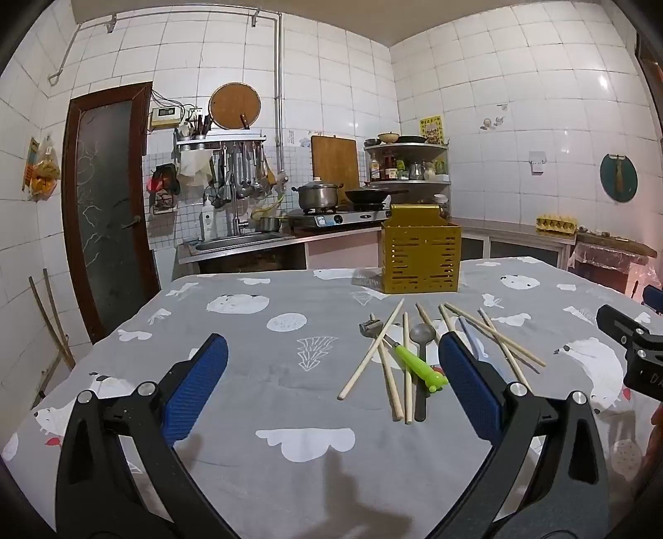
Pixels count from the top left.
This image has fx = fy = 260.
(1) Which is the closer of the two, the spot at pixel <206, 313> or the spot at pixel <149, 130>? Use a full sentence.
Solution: Between the spot at pixel <206, 313> and the spot at pixel <149, 130>, the lens is nearest to the spot at pixel <206, 313>.
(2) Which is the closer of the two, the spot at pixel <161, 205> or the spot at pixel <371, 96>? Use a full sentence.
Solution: Between the spot at pixel <161, 205> and the spot at pixel <371, 96>, the lens is nearest to the spot at pixel <161, 205>.
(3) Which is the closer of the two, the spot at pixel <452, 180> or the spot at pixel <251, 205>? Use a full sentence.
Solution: Between the spot at pixel <452, 180> and the spot at pixel <251, 205>, the lens is nearest to the spot at pixel <251, 205>.
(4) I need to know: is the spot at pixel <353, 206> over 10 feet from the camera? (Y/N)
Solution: N
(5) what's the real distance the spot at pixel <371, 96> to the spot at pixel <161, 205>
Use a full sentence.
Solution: The straight-line distance between the spot at pixel <371, 96> and the spot at pixel <161, 205> is 6.6 feet.
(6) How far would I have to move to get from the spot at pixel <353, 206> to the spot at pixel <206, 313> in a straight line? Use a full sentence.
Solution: The spot at pixel <353, 206> and the spot at pixel <206, 313> sit about 5.1 feet from each other.
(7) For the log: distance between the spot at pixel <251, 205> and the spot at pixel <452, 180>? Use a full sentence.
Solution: The actual distance between the spot at pixel <251, 205> and the spot at pixel <452, 180> is close to 5.4 feet.
